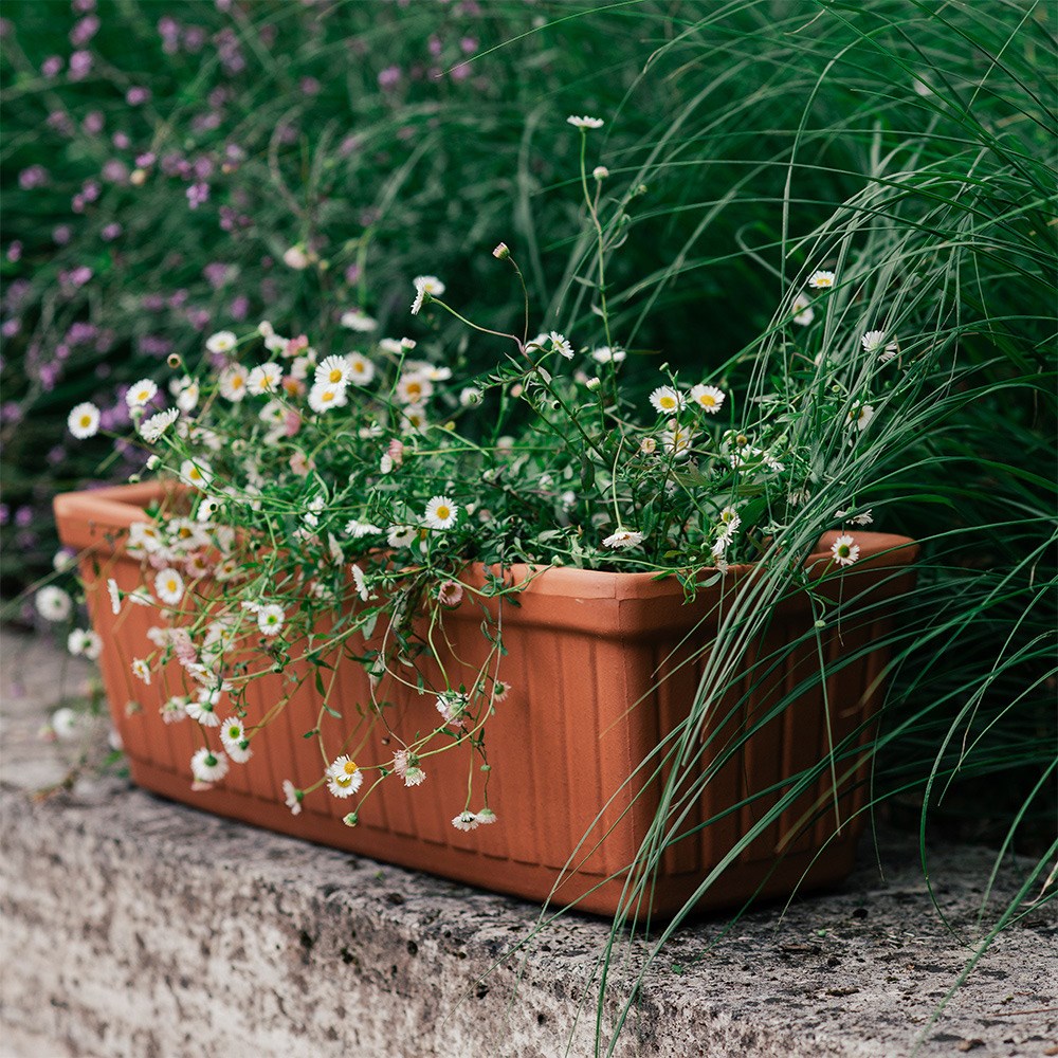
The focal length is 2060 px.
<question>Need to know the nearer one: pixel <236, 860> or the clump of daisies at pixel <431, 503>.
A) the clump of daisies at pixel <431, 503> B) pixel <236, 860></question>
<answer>A) the clump of daisies at pixel <431, 503></answer>
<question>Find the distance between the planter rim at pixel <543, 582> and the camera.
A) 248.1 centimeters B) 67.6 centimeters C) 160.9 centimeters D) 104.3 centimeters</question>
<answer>D) 104.3 centimeters</answer>
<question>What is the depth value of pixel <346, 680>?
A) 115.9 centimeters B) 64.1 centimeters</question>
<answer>A) 115.9 centimeters</answer>
